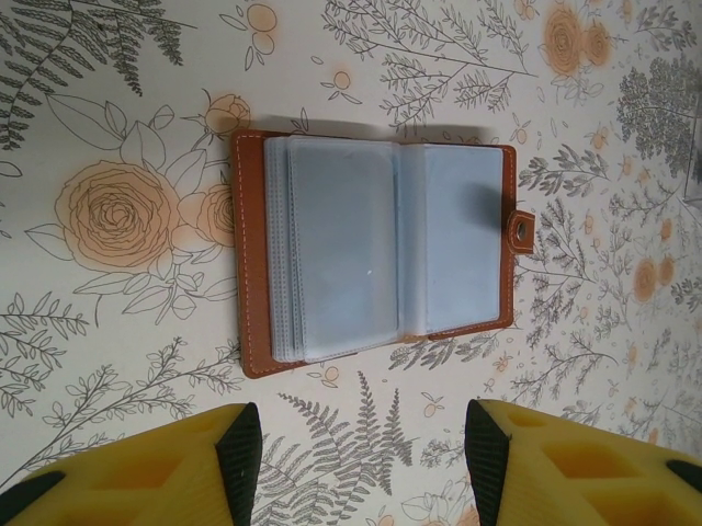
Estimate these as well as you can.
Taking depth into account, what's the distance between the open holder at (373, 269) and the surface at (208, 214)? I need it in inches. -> 3
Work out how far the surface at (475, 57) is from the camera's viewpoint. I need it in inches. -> 10
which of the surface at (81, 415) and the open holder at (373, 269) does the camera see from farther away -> open holder at (373, 269)
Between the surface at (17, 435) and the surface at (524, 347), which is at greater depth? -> surface at (524, 347)
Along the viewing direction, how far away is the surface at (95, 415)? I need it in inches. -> 6
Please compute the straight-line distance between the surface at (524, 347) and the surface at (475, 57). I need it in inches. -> 7
